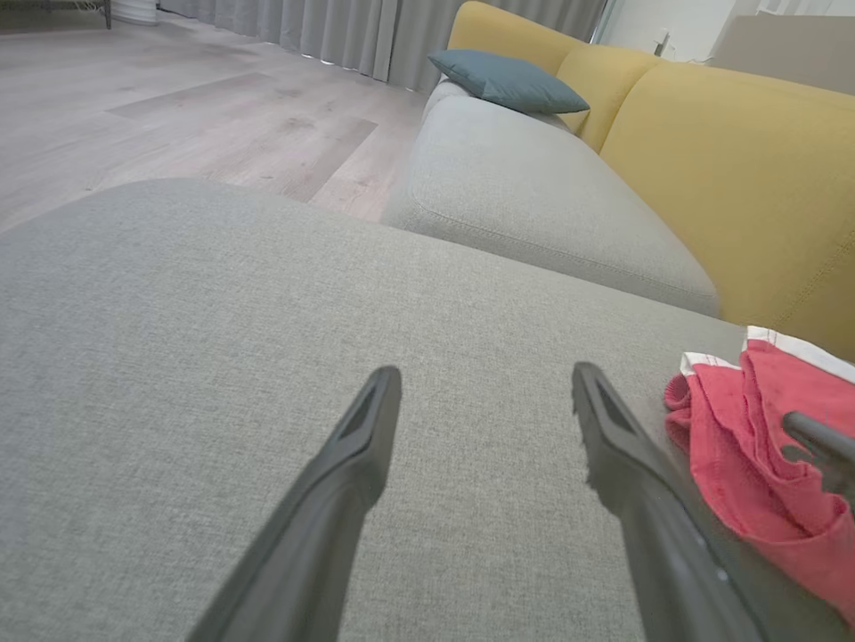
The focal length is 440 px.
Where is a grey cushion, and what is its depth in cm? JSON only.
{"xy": [508, 190], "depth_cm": 68.6}
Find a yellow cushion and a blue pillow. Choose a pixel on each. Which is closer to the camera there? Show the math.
Yellow cushion: pixel (845, 208), depth ≈ 59.3 cm
Blue pillow: pixel (501, 78), depth ≈ 153.2 cm
Compare the depths: 59.3 < 153.2
Closer to the camera: yellow cushion
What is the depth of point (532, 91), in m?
1.558
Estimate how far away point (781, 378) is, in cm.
25.6
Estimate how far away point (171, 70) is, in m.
1.854
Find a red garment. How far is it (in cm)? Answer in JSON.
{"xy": [730, 402], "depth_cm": 24.4}
